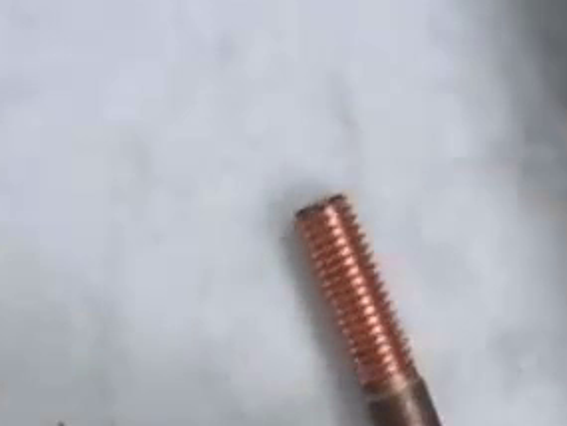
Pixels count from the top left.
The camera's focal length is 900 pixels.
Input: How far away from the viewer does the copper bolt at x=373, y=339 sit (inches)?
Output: Somewhere near 5.0 in.
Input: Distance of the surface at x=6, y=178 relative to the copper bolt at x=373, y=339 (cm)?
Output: About 5.8 cm.
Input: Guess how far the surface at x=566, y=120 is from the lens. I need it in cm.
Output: The depth is 13.5 cm.
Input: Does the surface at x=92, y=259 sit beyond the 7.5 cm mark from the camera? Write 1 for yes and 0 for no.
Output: 1
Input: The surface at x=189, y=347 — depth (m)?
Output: Maybe 0.135 m.
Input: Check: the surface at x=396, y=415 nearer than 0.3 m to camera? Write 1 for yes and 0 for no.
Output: 1
